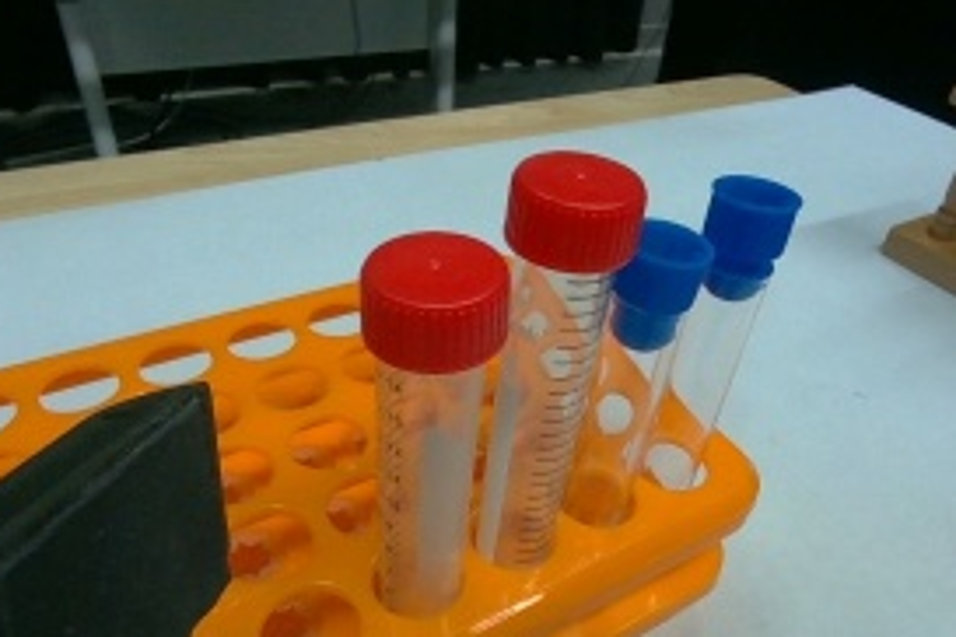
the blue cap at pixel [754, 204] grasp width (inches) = 0.6
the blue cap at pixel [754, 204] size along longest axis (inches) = 0.9
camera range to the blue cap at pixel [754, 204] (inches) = 5.3
